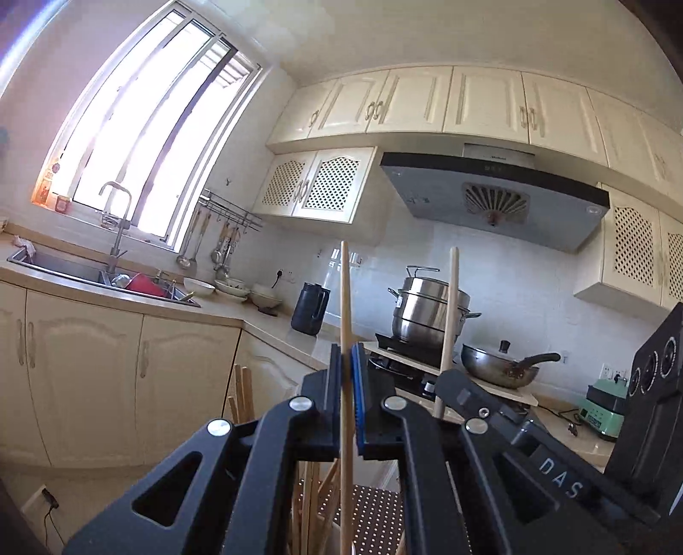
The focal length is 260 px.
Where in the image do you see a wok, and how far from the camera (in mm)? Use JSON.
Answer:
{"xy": [500, 369], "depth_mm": 683}

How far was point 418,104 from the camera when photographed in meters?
0.988

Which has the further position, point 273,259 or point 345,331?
point 273,259

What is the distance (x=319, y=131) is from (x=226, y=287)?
39.55 inches

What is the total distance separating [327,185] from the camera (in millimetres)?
1301

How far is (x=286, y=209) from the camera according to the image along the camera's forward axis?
4.646 ft

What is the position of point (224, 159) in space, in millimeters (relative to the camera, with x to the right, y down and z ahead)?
(-695, -734, 1301)

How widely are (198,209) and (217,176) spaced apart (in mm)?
227

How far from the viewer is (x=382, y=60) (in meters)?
1.122

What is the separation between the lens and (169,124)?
3.305ft

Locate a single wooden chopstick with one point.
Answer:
(346, 299)

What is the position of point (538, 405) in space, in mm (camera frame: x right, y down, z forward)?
(871, 537, 845)

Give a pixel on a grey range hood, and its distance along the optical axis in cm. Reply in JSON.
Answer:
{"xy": [495, 201], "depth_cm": 89.7}

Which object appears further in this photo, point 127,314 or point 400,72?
point 400,72

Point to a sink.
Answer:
(60, 267)

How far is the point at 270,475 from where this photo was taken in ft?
0.163

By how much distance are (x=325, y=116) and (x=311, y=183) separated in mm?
418

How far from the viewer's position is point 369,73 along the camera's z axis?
118.7 centimetres

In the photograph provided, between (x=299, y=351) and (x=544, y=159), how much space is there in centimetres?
121.0

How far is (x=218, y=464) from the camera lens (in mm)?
51

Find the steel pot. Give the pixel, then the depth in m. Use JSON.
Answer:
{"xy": [431, 314], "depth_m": 0.885}

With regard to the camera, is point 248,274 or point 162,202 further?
point 248,274
